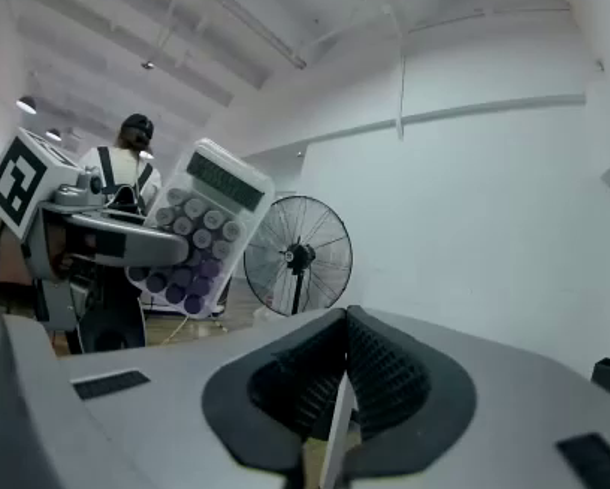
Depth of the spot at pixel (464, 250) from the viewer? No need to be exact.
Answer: 1.1 m
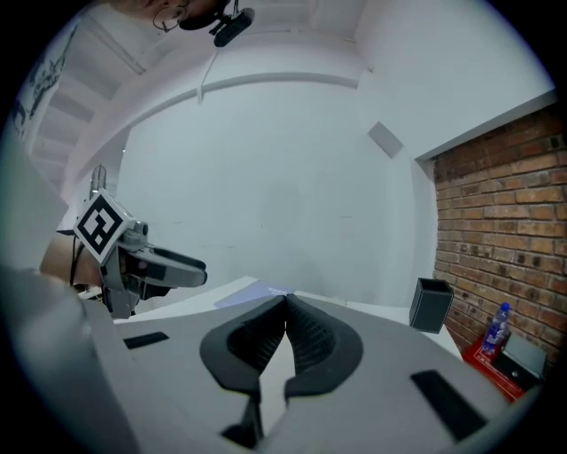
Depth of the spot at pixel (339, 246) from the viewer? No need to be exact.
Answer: 0.8 m
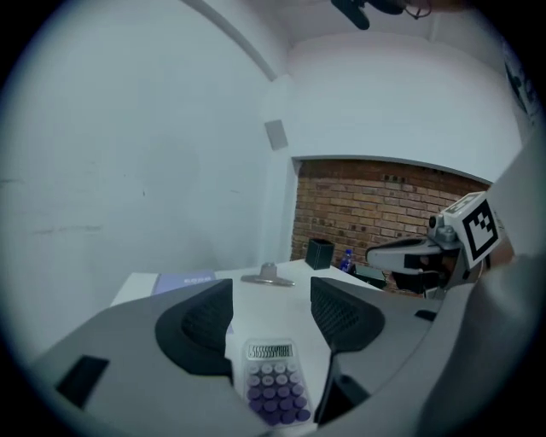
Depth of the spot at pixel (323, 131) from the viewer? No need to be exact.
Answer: 0.9 m
